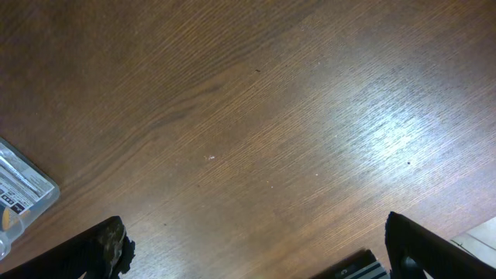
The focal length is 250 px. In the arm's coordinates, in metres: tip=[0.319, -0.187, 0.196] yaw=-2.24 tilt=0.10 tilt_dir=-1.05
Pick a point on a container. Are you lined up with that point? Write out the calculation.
Container: at (29, 192)
Going straight down, the gripper lands at: (240, 109)
Gap right in the image ≈ -0.237 m
Gap up in the image ≈ -0.086 m
Image right, in the arm's axes = (cos(yaw), sin(yaw)) = (cos(-2.24), sin(-2.24)) = (-0.620, -0.784)
Image up, in the arm's axes = (-sin(yaw), cos(yaw)) = (0.784, -0.620)
Move = gap right · image right + gap up · image up = -0.237 · (-0.620, -0.784) + (-0.086) · (0.784, -0.620) = (0.080, 0.239) m
Target = tip + move = (0.319, -0.187) + (0.080, 0.239) = (0.399, 0.052) m
Distance to move = √(0.080² + 0.239²) = 0.252 m
Lined up (within 0.02 m)? 0.252 ≥ 0.02, so no
